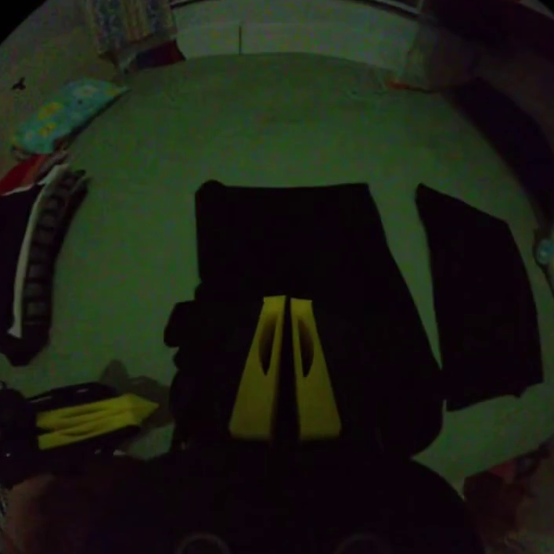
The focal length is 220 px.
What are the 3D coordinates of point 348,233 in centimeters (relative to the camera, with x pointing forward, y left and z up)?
(35.0, -11.7, 7.4)

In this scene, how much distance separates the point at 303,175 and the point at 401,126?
0.451m

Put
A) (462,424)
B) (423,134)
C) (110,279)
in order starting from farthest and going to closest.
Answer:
(423,134), (110,279), (462,424)

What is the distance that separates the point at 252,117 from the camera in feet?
1.817

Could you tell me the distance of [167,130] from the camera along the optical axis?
0.567 m

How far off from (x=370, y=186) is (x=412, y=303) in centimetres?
25.0

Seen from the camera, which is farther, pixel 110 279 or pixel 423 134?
pixel 423 134

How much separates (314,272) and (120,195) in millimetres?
495

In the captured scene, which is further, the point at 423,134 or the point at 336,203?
the point at 423,134

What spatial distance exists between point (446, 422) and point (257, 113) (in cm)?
85.9

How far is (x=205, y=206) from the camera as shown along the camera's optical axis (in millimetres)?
402

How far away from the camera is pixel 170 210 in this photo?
408 millimetres

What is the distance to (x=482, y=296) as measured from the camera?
29.0 cm

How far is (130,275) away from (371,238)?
42.8 centimetres

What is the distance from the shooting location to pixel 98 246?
0.389m

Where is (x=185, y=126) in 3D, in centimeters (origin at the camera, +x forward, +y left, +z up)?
(56.4, 27.9, 46.5)

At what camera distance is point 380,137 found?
50.2cm

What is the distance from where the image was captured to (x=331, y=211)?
372mm

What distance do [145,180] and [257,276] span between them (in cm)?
39.0

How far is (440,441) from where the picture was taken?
0.724 ft

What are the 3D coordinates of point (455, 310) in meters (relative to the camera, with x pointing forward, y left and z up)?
(0.288, -0.296, -0.045)

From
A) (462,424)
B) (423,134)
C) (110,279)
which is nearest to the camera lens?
(462,424)

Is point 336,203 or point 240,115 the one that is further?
point 240,115
